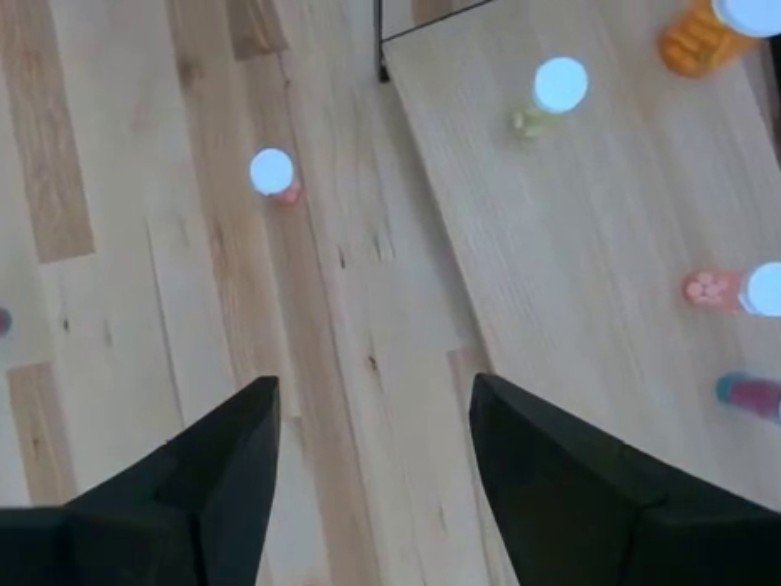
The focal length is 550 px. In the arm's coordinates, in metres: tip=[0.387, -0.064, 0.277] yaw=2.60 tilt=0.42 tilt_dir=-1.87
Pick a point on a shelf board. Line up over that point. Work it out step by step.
Shelf board: pixel (589, 221)
Going straight down, the gripper lands at: (382, 350)
Gap right in the image ≈ 0.127 m
Gap up in the image ≈ 0.080 m
Image right, in the arm's axes = (cos(yaw), sin(yaw)) = (cos(2.60), sin(2.60)) = (-0.857, 0.516)
Image up, in the arm's axes = (-sin(yaw), cos(yaw)) = (-0.516, -0.857)
Move = gap right × image right + gap up × image up = 0.127 × (-0.857, 0.516) + 0.080 × (-0.516, -0.857) = (-0.150, -0.003) m
Goal = tip + move = (0.387, -0.064) + (-0.150, -0.003) = (0.237, -0.067) m
Length of the move = √((-0.150)² + (-0.003)²) = 0.150 m
Lined up before the move (within 0.02 m)? 0.150 ≥ 0.02, so no
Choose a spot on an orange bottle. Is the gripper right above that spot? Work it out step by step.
Orange bottle: pixel (699, 39)
Going straight down, the gripper lands at: (382, 350)
Gap right in the image ≈ 0.182 m
Gap up in the image ≈ 0.179 m
Image right, in the arm's axes = (cos(yaw), sin(yaw)) = (cos(2.60), sin(2.60)) = (-0.857, 0.516)
Image up, in the arm's axes = (-sin(yaw), cos(yaw)) = (-0.516, -0.857)
Move = gap right × image right + gap up × image up = 0.182 × (-0.857, 0.516) + 0.179 × (-0.516, -0.857) = (-0.248, -0.059) m
Goal = tip + move = (0.387, -0.064) + (-0.248, -0.059) = (0.139, -0.123) m
Length of the move = √((-0.248)² + (-0.059)²) = 0.255 m
Lined up (within 0.02 m)? 0.255 ≥ 0.02, so no
